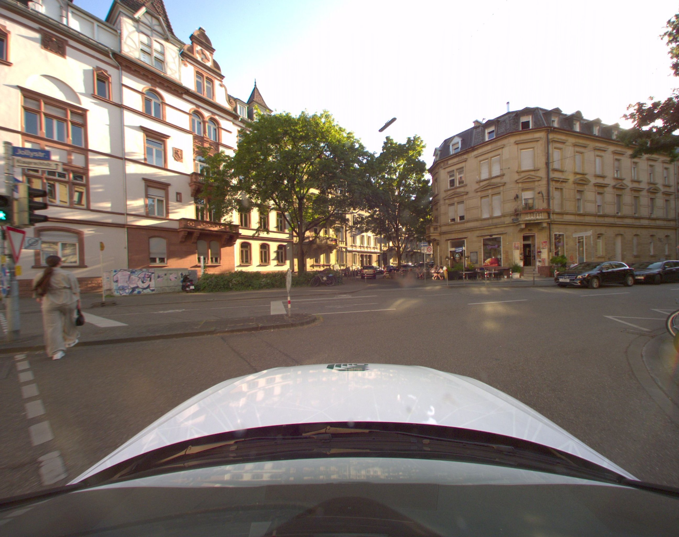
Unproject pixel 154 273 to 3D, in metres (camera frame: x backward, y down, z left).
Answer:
(-16.53, 0.45, 12.33)

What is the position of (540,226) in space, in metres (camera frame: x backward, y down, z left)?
(-21.45, -3.38, -16.53)

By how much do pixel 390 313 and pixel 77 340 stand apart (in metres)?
7.19

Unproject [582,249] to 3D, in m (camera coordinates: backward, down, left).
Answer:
(-23.33, -1.61, -21.89)

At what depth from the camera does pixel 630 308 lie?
8239 mm

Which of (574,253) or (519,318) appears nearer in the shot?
(519,318)

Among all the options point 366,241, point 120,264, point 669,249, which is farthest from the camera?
point 366,241

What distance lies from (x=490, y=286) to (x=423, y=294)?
6.35 m

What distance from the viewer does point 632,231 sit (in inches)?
994

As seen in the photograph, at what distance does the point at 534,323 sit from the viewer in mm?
6585

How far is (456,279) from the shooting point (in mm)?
22609

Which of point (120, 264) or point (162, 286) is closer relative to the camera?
point (162, 286)

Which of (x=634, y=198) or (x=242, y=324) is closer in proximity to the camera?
(x=242, y=324)

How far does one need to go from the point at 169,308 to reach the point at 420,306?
10293mm

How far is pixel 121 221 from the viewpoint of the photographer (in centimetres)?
1863

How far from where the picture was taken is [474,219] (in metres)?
24.9

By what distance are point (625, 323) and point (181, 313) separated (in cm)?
1332

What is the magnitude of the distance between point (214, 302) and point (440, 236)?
77.4 ft

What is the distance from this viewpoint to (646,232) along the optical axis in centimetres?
2603

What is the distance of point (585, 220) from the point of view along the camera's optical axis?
894 inches

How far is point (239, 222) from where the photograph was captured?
86.2ft

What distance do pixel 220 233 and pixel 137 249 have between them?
6.23 m

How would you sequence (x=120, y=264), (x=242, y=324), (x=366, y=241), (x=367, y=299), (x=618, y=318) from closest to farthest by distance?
(x=242, y=324) < (x=618, y=318) < (x=367, y=299) < (x=120, y=264) < (x=366, y=241)
